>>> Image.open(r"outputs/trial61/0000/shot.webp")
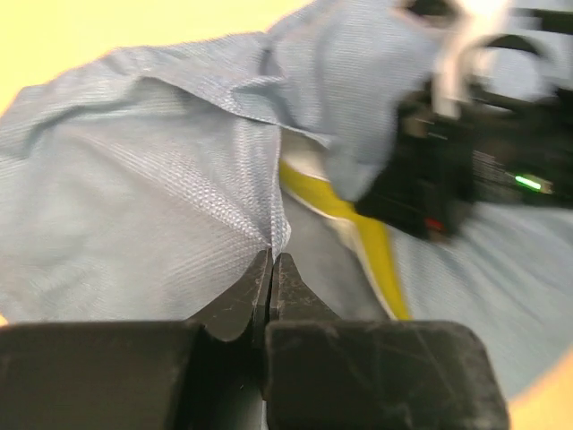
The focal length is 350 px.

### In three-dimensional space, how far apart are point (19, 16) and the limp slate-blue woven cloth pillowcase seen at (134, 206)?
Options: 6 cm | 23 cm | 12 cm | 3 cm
23 cm

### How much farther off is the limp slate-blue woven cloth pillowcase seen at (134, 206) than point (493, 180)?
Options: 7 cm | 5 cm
5 cm

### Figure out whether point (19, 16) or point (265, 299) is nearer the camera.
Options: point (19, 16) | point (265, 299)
point (265, 299)

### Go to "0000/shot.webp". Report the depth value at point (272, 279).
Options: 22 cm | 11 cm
11 cm

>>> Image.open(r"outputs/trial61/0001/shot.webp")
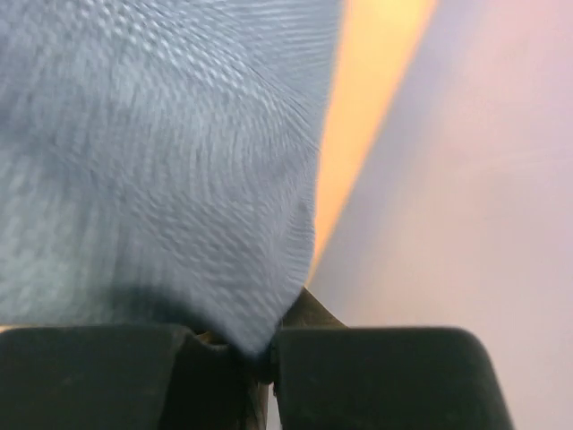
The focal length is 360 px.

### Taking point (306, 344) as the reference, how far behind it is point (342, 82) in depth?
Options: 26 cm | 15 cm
26 cm

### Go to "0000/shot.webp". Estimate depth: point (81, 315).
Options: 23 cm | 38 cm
23 cm

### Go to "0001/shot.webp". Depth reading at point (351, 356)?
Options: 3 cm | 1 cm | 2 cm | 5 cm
3 cm

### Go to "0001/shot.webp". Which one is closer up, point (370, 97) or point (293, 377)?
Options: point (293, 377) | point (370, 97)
point (293, 377)

